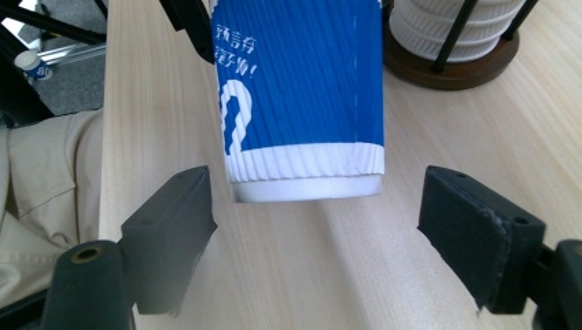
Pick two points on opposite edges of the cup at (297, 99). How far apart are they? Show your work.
True size ~ 5.3 cm
Endpoints: (220, 101), (382, 98)
Size in the image = sqrt((382 - 220)**2 + (101 - 98)**2) = 162 px
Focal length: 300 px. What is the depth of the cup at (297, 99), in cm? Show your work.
Distance from the camera = focal length * true size / size in the image = 300 * 5.3 / 162 = 9.8 cm
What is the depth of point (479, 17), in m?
0.178
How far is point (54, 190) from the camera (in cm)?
27.6
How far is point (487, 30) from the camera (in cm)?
19.0
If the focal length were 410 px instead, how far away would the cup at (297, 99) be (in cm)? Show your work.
Distance from the camera = focal length * true size / size in the image = 410 * 5.3 / 162 = 13.4 cm
